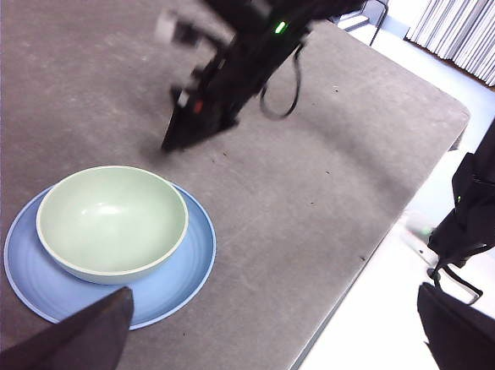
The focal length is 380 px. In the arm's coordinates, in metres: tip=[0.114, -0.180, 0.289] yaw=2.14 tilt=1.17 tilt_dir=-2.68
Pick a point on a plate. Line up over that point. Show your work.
Plate: at (190, 270)
Going straight down, the gripper lands: below the picture
Gap right in the picture ≈ -0.036 m
Gap up in the picture ≈ 0.182 m
Picture right, in the arm's axes = (cos(yaw), sin(yaw)) = (cos(2.14), sin(2.14)) = (-0.539, 0.842)
Picture up, in the arm's axes = (-sin(yaw), cos(yaw)) = (-0.842, -0.539)
Move = gap right × picture right + gap up × picture up = -0.036 × (-0.539, 0.842) + 0.182 × (-0.842, -0.539) = (-0.134, -0.128) m
New position = tip + move = (0.114, -0.180) + (-0.134, -0.128) = (-0.020, -0.308) m
Length of the move = √((-0.134)² + (-0.128)²) = 0.185 m
Lined up before the move (within 0.02 m)? 0.185 ≥ 0.02, so no
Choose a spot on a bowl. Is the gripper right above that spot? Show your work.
Bowl: at (111, 220)
Going straight down, the gripper lands: below the picture
Gap right in the picture ≈ -0.134 m
Gap up in the picture ≈ 0.238 m
Picture right, in the arm's axes = (cos(yaw), sin(yaw)) = (cos(2.14), sin(2.14)) = (-0.539, 0.842)
Picture up, in the arm's axes = (-sin(yaw), cos(yaw)) = (-0.842, -0.539)
Move = gap right × picture right + gap up × picture up = -0.134 × (-0.539, 0.842) + 0.238 × (-0.842, -0.539) = (-0.128, -0.241) m
New position = tip + move = (0.114, -0.180) + (-0.128, -0.241) = (-0.014, -0.421) m
Length of the move = √((-0.128)² + (-0.241)²) = 0.273 m
Lined up (within 0.02 m)? 0.273 ≥ 0.02, so no
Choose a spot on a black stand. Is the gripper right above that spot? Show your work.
Black stand: at (482, 212)
Going straight down, the gripper lands: below the picture
Gap right in the picture ≈ 0.306 m
Gap up in the picture ≈ 0.270 m
Picture right, in the arm's axes = (cos(yaw), sin(yaw)) = (cos(2.14), sin(2.14)) = (-0.539, 0.842)
Picture up, in the arm's axes = (-sin(yaw), cos(yaw)) = (-0.842, -0.539)
Move = gap right × picture right + gap up × picture up = 0.306 × (-0.539, 0.842) + 0.270 × (-0.842, -0.539) = (-0.392, 0.112) m
New position = tip + move = (0.114, -0.180) + (-0.392, 0.112) = (-0.278, -0.068) m
Length of the move = √((-0.392)² + 0.112²) = 0.408 m
Lined up (within 0.02 m)? 0.408 ≥ 0.02, so no
